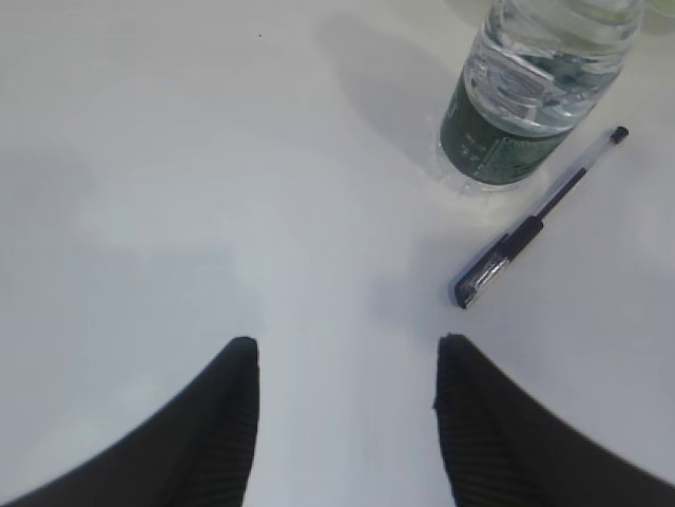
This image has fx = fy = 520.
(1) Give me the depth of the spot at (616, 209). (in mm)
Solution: 307 millimeters
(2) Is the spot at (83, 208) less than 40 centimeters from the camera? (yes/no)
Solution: yes
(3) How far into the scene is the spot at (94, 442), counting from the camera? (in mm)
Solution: 272 millimeters
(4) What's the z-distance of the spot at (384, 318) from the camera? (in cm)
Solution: 29.0 centimeters
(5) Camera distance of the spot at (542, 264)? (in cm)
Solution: 29.8 centimeters
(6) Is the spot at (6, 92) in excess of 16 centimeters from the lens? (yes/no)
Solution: yes
